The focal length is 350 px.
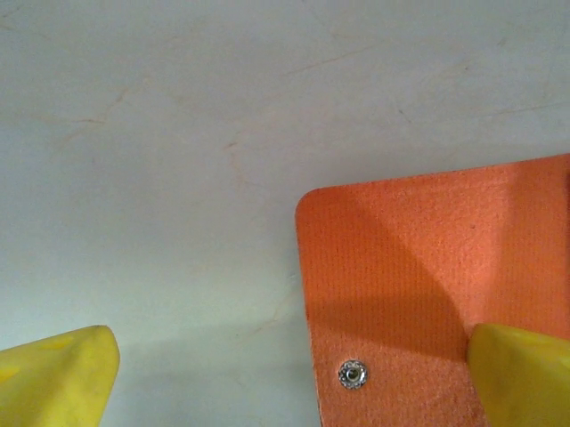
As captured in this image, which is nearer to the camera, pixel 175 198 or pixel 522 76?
pixel 522 76

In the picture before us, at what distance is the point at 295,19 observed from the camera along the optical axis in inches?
4.12

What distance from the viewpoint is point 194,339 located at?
0.119 m

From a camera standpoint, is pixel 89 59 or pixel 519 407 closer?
pixel 519 407

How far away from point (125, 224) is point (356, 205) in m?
0.079

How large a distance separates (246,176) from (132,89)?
49mm

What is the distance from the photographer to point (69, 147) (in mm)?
122

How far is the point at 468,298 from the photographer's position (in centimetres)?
9.1

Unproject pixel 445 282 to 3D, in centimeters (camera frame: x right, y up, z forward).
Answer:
(4.2, -1.8, 9.1)

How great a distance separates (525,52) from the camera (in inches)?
3.69

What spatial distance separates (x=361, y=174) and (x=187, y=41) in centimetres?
7.0

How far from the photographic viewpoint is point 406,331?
93 mm

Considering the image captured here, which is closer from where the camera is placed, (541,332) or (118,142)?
(541,332)

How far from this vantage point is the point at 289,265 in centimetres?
11.0

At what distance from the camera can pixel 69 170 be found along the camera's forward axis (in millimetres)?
123

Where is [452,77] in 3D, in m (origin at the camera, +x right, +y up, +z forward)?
(0.047, 0.038, 0.098)

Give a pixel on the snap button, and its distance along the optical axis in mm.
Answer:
(354,375), 95 mm

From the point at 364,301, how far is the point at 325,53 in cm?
7.2
